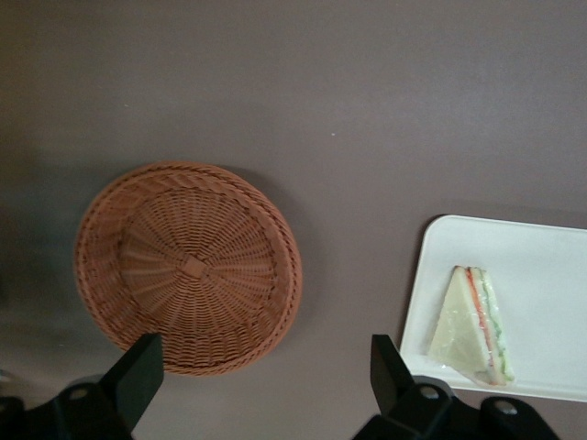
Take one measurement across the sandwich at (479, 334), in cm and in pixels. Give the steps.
Real span ≈ 12.5 cm
Opposite edges: (467, 377), (493, 289)
Apparent span = √((493 - 467)² + (377 - 289)²) = 92 px
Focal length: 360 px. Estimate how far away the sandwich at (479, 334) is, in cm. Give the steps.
Depth = focal length × real span / apparent span = 360 × 12.5 / 92 = 48.9 cm
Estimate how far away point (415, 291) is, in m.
0.503
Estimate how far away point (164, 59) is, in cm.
43.5
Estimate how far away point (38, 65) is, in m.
0.440
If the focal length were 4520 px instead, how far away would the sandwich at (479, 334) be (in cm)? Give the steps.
Depth = focal length × real span / apparent span = 4520 × 12.5 / 92 = 614.1 cm
